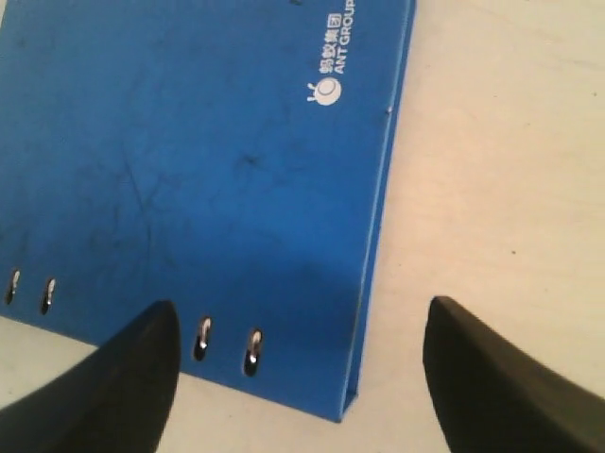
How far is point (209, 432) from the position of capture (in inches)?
7.15

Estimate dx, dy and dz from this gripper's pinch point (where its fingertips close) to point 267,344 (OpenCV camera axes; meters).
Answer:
(-0.010, 0.014, 0.034)

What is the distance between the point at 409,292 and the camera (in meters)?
0.160

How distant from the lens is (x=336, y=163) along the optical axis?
6.14 inches

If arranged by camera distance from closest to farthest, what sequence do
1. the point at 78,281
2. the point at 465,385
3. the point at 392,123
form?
the point at 465,385, the point at 392,123, the point at 78,281

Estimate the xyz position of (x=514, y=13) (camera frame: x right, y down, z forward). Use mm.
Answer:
(72, -65, 158)

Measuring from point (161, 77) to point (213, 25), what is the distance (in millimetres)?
29

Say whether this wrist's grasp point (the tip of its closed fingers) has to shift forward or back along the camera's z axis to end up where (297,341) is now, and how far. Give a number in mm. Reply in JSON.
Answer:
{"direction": "forward", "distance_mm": 31}

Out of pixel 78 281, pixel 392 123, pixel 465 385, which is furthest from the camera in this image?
pixel 78 281

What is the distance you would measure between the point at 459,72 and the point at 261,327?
111 mm

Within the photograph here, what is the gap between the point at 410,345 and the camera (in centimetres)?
15.8

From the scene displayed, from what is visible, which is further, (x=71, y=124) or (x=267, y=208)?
(x=71, y=124)

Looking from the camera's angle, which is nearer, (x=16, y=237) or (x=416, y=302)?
(x=416, y=302)

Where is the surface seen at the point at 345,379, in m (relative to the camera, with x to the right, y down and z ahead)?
(0.014, 0.054, 0.145)

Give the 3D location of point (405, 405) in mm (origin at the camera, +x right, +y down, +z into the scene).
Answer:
(35, 66, 157)

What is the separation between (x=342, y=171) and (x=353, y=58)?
3.9 centimetres

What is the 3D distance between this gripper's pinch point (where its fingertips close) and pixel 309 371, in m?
0.035

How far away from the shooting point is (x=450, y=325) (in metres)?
0.102

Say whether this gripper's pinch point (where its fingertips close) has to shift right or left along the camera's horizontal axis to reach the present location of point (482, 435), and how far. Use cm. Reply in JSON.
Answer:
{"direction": "right", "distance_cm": 3.5}

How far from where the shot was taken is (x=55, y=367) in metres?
0.212

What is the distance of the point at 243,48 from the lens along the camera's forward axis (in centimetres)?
17.5

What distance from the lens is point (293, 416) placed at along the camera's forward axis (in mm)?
170

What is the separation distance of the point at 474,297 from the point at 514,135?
55 mm

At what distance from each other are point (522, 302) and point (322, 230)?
0.066 metres

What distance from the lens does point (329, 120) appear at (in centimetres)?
15.9

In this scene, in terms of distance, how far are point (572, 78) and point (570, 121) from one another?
0.014 metres

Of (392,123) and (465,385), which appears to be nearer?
(465,385)
